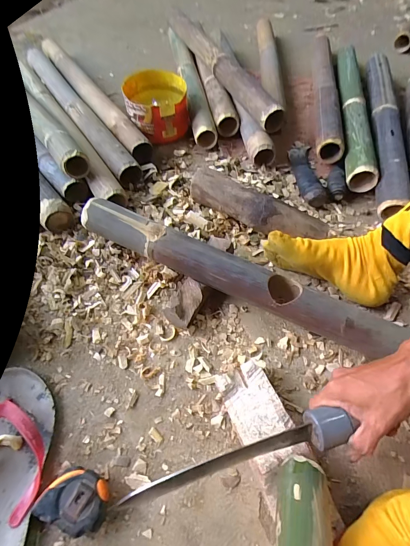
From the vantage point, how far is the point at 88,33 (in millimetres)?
1155

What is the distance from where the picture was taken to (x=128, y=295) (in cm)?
50.1

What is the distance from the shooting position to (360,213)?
0.61 meters

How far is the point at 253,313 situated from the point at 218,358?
94mm

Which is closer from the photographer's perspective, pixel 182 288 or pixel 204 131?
pixel 182 288

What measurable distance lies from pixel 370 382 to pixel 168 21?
119.7cm

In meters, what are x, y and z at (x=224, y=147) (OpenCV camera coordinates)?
(0.046, -0.290, 0.707)

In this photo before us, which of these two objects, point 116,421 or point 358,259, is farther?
point 358,259

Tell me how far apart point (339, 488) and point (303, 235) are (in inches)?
14.04

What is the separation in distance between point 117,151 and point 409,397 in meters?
0.62

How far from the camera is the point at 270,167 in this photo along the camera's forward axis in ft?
2.18

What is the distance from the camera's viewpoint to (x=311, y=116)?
2.514 ft

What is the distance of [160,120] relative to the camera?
69.1 cm

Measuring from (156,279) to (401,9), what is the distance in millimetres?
1398

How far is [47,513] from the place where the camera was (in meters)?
0.32

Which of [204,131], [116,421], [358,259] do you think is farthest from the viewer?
[204,131]

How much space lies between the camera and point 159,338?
0.47m

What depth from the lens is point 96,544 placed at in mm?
336

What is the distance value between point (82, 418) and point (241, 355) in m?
0.23

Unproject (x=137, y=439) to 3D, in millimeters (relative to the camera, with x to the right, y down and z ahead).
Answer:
(-87, 214, 394)

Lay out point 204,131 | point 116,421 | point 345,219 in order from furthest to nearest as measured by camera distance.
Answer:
point 204,131, point 345,219, point 116,421

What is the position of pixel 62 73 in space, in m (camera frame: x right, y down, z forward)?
(-0.397, -0.557, 0.853)
